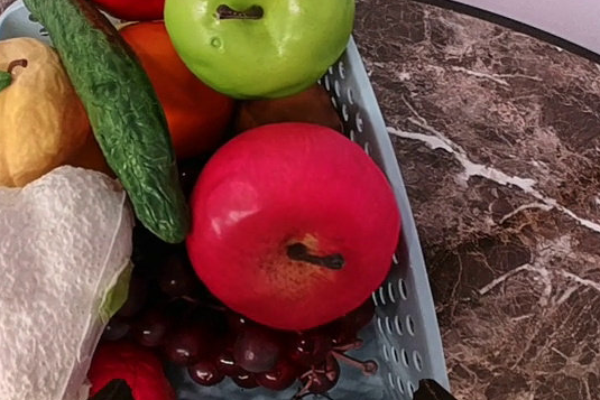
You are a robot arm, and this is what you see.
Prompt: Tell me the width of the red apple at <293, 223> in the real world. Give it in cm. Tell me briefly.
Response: Probably around 6.9cm.

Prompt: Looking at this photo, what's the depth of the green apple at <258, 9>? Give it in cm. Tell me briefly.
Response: Close to 12.3cm.

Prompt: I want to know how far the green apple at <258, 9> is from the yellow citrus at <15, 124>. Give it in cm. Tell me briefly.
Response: approx 10.5cm

